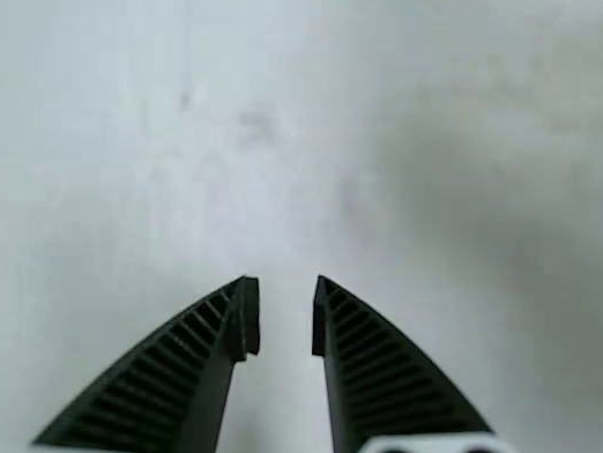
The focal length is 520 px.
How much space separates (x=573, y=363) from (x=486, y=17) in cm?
12.4

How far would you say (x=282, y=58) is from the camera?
208mm

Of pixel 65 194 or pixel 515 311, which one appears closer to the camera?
pixel 515 311

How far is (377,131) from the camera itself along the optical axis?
0.619 ft

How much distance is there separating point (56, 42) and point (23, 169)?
0.07 m

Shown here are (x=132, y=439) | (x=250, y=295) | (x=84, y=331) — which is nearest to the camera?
(x=132, y=439)

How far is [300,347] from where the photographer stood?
169 millimetres

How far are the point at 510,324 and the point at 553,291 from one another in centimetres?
1.6

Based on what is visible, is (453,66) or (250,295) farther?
(453,66)

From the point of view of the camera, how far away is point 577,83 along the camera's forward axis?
17.9cm

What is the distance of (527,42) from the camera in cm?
18.8

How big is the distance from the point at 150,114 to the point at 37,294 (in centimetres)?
8.3

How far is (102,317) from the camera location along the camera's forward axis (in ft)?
0.61

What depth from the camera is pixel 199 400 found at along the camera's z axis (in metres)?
0.10

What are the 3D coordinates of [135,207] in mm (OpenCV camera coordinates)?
(-64, -7, 200)

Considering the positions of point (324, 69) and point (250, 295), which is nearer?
point (250, 295)

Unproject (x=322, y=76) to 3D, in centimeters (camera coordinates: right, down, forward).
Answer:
(0.8, -5.8, 20.2)

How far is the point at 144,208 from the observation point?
19.8cm

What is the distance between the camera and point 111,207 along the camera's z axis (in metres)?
0.20

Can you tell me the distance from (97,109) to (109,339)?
0.10m

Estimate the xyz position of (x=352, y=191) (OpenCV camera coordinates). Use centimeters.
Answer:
(1.8, -1.2, 18.3)

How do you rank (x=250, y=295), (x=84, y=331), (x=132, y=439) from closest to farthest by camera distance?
(x=132, y=439), (x=250, y=295), (x=84, y=331)

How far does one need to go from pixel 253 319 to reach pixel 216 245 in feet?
0.20
